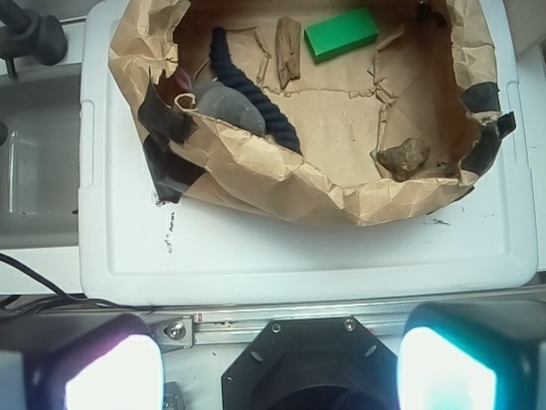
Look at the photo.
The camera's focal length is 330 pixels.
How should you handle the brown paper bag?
Grip it gently and avoid pulling hard on its edges, since paper can tear easily.
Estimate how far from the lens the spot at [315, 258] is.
roughly 289 mm
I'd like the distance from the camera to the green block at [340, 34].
roughly 301 mm
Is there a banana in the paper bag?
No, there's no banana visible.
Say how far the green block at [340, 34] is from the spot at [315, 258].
roughly 205 mm
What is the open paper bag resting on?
It is resting on a white, smooth plastic surface with a raised rim.
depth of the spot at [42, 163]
roughly 306 mm
